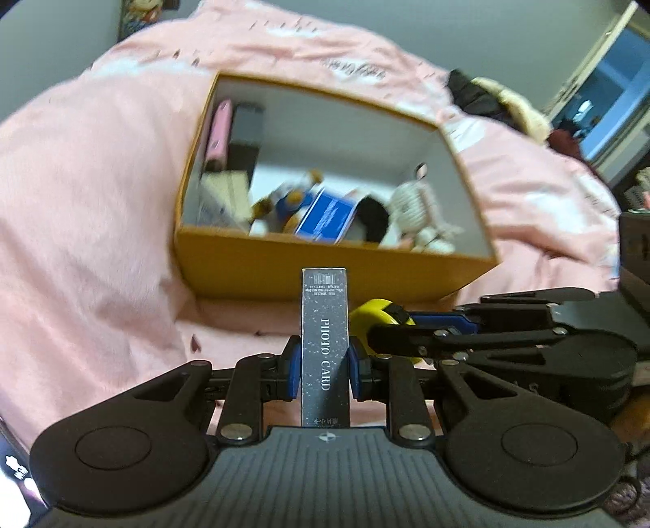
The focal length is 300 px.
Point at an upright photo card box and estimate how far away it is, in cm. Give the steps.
Position in the image: (325, 325)
Edges: (301, 348), (348, 348)
Apparent span = 348 − 301 = 47 px
True span ≈ 2.1 cm
Distance from the camera = focal length × true span / apparent span = 300 × 2.1 / 47 = 13.4 cm
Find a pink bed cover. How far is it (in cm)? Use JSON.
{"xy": [94, 227], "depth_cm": 13.3}
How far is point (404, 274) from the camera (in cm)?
27.0
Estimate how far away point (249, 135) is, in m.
0.288
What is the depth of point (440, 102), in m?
0.836
